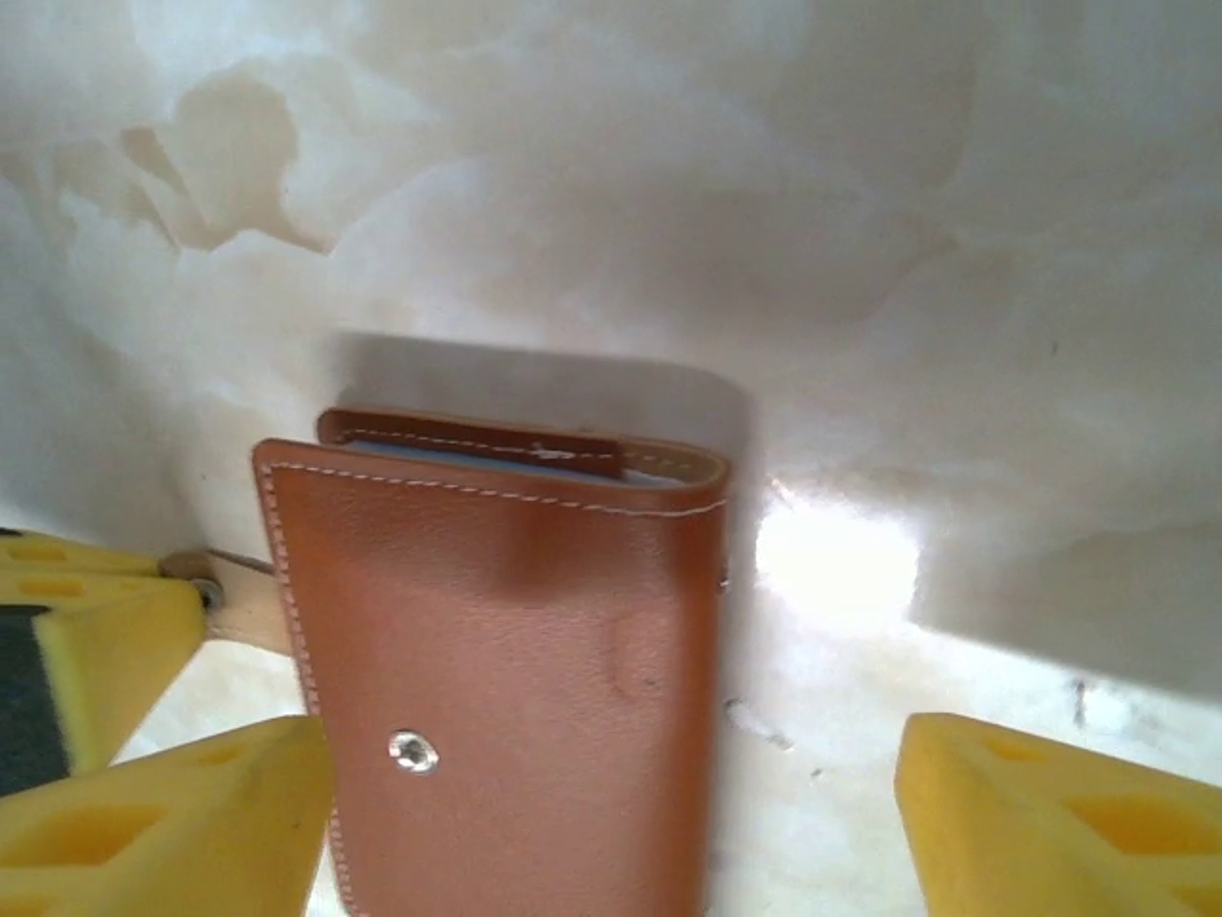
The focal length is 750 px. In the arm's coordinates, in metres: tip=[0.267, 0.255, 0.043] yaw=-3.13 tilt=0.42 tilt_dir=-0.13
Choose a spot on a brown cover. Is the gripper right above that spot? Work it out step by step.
Brown cover: at (516, 616)
Going straight down, the gripper lands at: (657, 680)
Gap right in the image ~ -0.021 m
Gap up in the image ~ 0.006 m
Image right, in the arm's axes = (cos(yaw), sin(yaw)) = (cos(-3.13), sin(-3.13)) = (-1.000, -0.012)
Image up, in the arm's axes = (-sin(yaw), cos(yaw)) = (0.012, -1.000)
Move = gap right * image right + gap up * image up = -0.021 * (-1.000, -0.012) + 0.006 * (0.012, -1.000) = (0.021, -0.006) m
New position = tip + move = (0.267, 0.255) + (0.021, -0.006) = (0.288, 0.249) m
Length of the move = sqrt(0.021**2 + (-0.006)**2) = 0.022 m
Lined up (within 0.02 m)? 0.022 >= 0.02, so no
